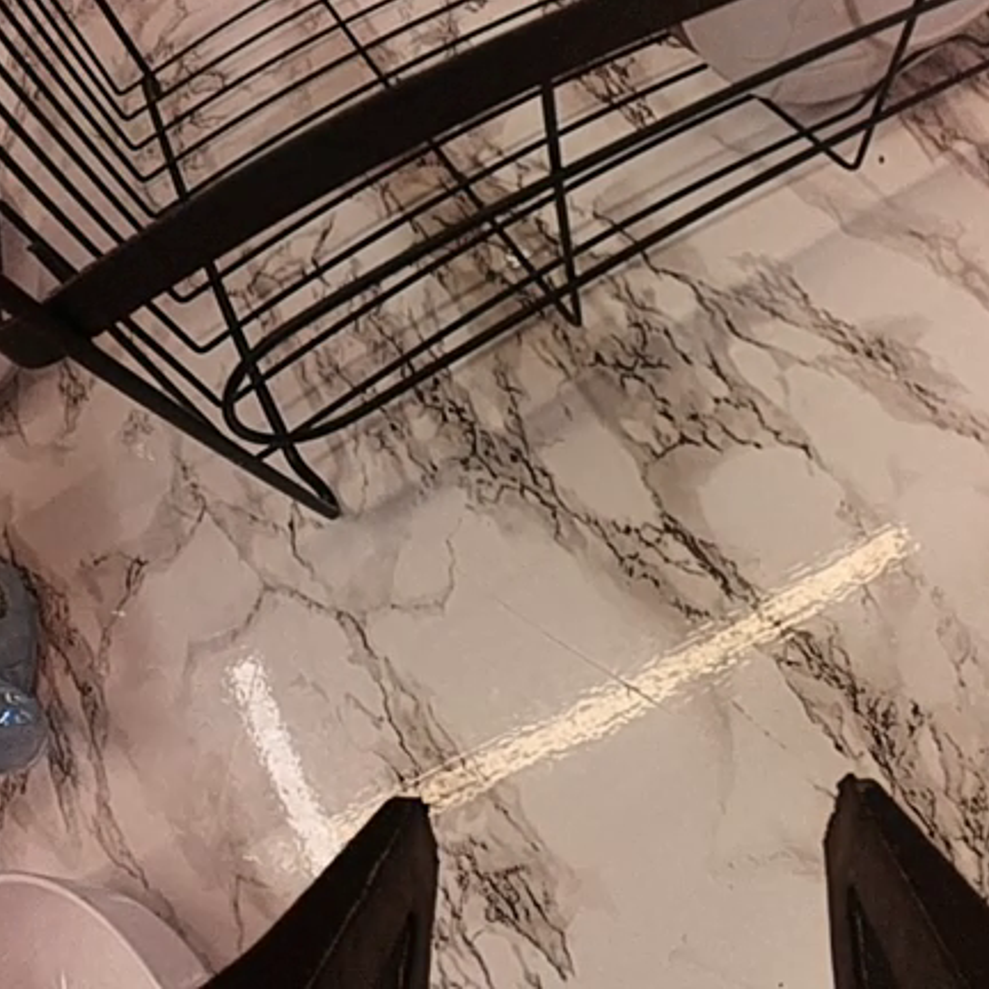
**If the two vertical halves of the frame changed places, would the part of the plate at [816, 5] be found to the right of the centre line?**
No

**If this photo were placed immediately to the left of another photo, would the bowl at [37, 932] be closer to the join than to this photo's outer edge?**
No

